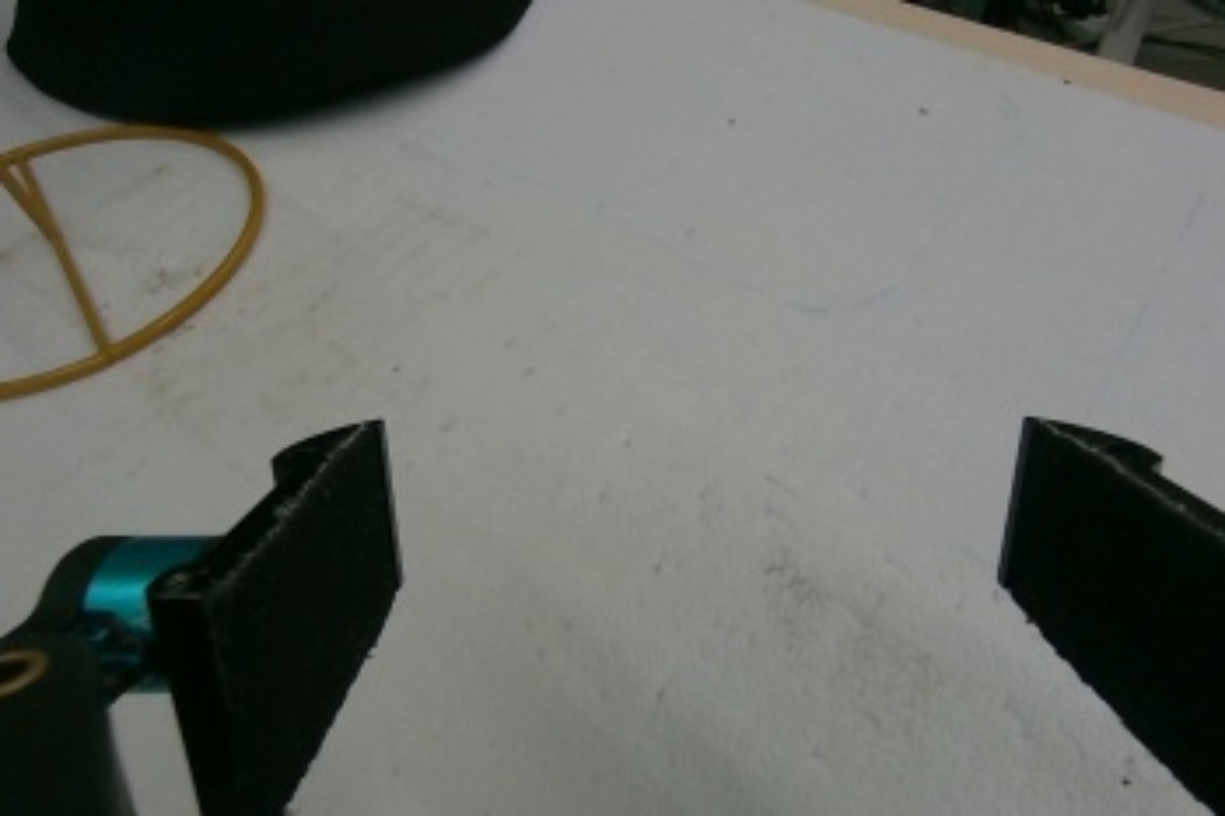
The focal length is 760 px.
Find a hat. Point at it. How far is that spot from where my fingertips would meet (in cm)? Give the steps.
Where the fingertips would meet: at (678, 464), depth ≈ 11.2 cm
Hat: at (138, 61), depth ≈ 34.2 cm
Ahead = object depth - fingertip depth = 34.2 - 11.2 = 23.0 cm
Right of the fingertips ≈ -22.7 cm
Down from the fingertips ≈ -16.9 cm
Straight-line distance = sqrt(ahead^2 + right^2 + down^2) = sqrt(23.0^2 + (-22.7)^2 + (-16.9)^2) = 36.5 cm
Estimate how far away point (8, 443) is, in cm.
24.1
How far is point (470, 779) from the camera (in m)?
0.174
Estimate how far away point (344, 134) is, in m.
0.341
